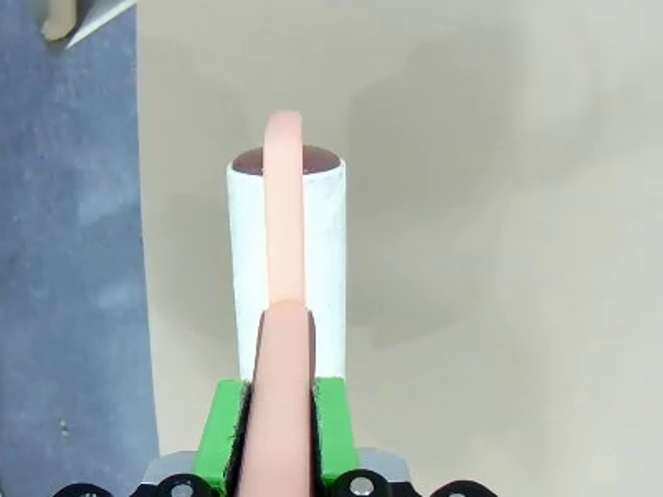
Can you tell me whether point (281, 70) or point (167, 380) is closer to the camera? -> Point (281, 70)
If you measured straight from point (571, 322) to point (78, 400) with a ruler, what would you get in centimeters? -> 129.4 cm
what is distance of point (113, 339) to the camera
Answer in centimeters. -> 126.9 cm
If I'm looking through this camera, how far away is point (655, 118) in centimeters? -> 26.6 cm
Calculate the distance from point (655, 118) to point (281, 70). Answer in centimeters. -> 18.6 cm
